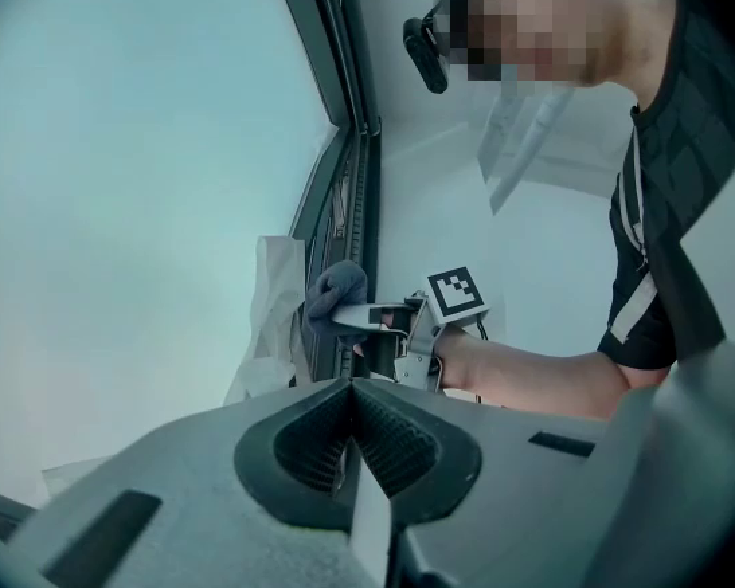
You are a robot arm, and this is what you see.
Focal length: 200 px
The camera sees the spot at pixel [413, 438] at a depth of sixty-seven millimetres.
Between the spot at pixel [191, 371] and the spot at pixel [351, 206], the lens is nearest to the spot at pixel [191, 371].
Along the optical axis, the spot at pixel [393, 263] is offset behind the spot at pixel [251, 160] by one hundred fifty-seven millimetres.
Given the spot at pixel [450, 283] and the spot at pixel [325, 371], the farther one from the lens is the spot at pixel [325, 371].
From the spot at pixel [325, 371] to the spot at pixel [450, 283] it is two hundred fifty-three millimetres.
